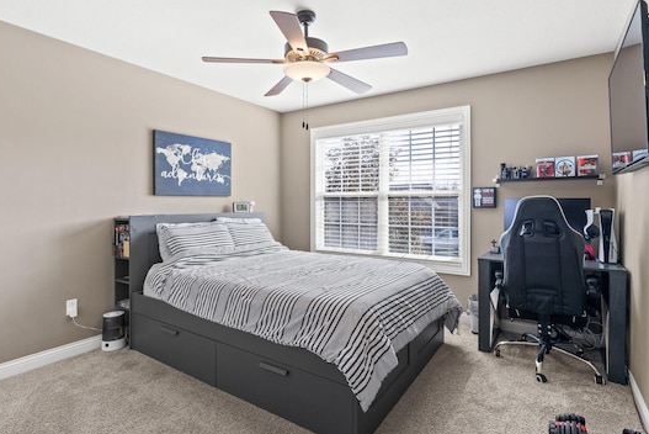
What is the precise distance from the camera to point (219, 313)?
7.88 ft

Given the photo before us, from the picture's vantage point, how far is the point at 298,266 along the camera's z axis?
3008 millimetres

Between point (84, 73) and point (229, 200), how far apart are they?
1931 mm

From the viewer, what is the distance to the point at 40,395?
7.85 ft

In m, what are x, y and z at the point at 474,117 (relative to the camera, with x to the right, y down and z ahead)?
(1.55, -1.03, 3.75)

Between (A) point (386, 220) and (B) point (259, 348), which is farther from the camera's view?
(A) point (386, 220)

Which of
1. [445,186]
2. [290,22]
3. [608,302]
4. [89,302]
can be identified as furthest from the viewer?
[445,186]

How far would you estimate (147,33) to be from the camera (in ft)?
9.02

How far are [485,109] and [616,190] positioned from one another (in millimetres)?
1332

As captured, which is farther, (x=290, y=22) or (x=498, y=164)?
(x=498, y=164)

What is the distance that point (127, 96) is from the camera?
3.34 m

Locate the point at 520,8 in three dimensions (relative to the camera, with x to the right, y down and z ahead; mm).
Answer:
(1320, -1410, 2428)

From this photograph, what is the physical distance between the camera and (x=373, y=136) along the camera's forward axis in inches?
176

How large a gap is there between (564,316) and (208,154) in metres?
3.65

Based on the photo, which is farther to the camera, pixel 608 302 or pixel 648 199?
pixel 608 302

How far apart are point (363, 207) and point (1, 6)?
12.2 ft

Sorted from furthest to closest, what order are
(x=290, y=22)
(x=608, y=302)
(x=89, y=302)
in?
(x=89, y=302) > (x=608, y=302) > (x=290, y=22)

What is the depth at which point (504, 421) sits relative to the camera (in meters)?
2.13

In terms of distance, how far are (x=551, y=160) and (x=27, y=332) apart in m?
4.55

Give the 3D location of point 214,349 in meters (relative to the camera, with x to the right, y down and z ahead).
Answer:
(-0.74, 0.89, 2.48)

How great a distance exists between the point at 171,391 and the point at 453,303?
7.07 feet

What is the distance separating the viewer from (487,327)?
3072 millimetres

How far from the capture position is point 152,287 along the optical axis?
2968 millimetres
